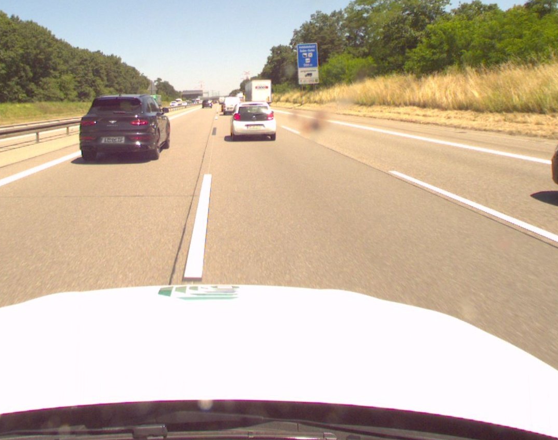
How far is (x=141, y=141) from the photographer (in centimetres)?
1022

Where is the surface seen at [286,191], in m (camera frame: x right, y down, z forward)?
(0.09, -0.46, 8.22)

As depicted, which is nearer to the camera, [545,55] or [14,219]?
[14,219]

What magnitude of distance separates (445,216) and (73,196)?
537cm

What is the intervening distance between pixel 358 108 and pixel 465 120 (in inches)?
820

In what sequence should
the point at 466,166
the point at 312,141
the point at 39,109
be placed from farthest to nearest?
the point at 39,109 > the point at 312,141 > the point at 466,166

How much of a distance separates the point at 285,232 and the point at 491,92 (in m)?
24.0

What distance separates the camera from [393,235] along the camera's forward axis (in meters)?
5.84

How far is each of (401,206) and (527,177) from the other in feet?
12.3

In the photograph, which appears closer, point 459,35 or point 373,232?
point 373,232

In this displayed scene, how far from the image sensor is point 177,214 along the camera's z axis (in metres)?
6.56

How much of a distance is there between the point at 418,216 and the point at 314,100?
6435 centimetres

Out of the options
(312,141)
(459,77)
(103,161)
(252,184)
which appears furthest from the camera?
(459,77)

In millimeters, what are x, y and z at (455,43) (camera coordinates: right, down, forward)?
(12831, -12838, 37495)

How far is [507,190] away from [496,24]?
26.9 m

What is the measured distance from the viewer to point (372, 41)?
61900mm

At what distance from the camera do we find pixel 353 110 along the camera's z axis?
44149 millimetres

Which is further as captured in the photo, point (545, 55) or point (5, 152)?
point (545, 55)

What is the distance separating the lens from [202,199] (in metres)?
7.60

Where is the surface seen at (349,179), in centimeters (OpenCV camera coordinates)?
(122, -76, 946)

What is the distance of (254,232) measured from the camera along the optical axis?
585cm

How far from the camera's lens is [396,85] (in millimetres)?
41377

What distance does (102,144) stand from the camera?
9742 millimetres
